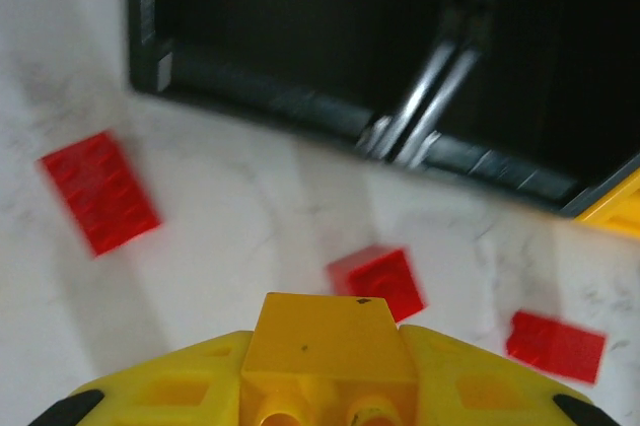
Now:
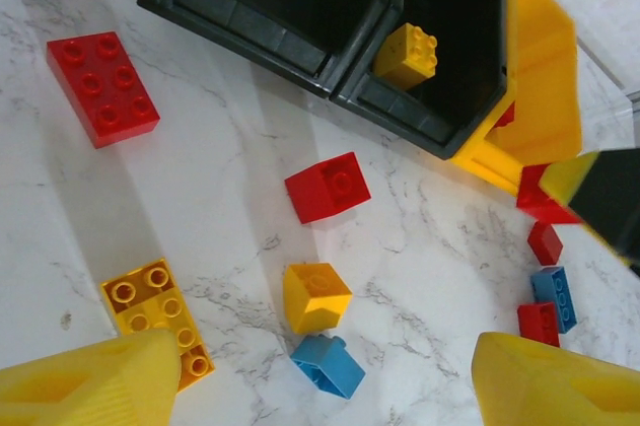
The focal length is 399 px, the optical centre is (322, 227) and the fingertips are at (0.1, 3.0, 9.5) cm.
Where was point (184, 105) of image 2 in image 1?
[201, 189]
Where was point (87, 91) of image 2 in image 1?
[77, 209]
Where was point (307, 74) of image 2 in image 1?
[349, 140]
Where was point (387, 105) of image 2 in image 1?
[469, 166]
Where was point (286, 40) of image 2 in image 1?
[314, 105]
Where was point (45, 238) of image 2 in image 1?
[57, 354]
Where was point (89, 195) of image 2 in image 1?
[99, 304]
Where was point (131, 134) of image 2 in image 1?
[131, 241]
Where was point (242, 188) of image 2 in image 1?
[272, 279]
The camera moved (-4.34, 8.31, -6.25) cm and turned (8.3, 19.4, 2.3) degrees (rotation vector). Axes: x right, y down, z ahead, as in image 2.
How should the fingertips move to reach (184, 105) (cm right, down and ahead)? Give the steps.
In image 1: (201, 189)
Lens distortion: small
Without the rotation = (201, 189) rotated by (-8.3, -19.4, -2.3) degrees = (29, 255)
Shift in x = 29 - 184 = -155 px
Pixels from centre = 29 - 322 = -293 px
Depth = (focal length * move right - pixels from centre * move ahead) / shift = (399 * (-4.34) - (-293) * (-6.25)) / (-155) = (-1731.66 - 1831.25) / (-155) = -3562.91 / (-155) = 23.0 cm
Right of the camera = (x - centre x) * depth / focal length = (184 - 322) * 23.0 / 399 = -8.0 cm
Down from the camera = (y - centre y) * depth / focal length = (105 - 227) * 23.0 / 399 = -7.0 cm
From the fingertips = (right, down, depth) - fingertips = (-8.0, -7.0, 23.0) - (0.1, 3.0, 9.5) = (-8.1, -10.0, 13.5) cm
Between the fingers? no
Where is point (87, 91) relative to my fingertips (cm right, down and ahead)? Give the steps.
In image 1: (77, 209)
Lens distortion: small
Without the rotation = (77, 209) rotated by (-8.3, -19.4, -2.3) degrees = (-172, 288)
Shift in x = -172 - 87 = -259 px
Pixels from centre = -172 - 322 = -494 px
Depth = (focal length * move right - pixels from centre * move ahead) / shift = (399 * (-4.34) - (-494) * (-6.25)) / (-259) = (-1731.66 - 3087.5) / (-259) = -4819.16 / (-259) = 18.6 cm
Right of the camera ≈ -11.1 cm
Down from the camera ≈ -6.4 cm
From the fingertips = (right, down, depth) - fingertips = (-11.1, -6.4, 18.6) - (0.1, 3.0, 9.5) = (-11.2, -9.4, 9.1) cm
Between the fingers? no
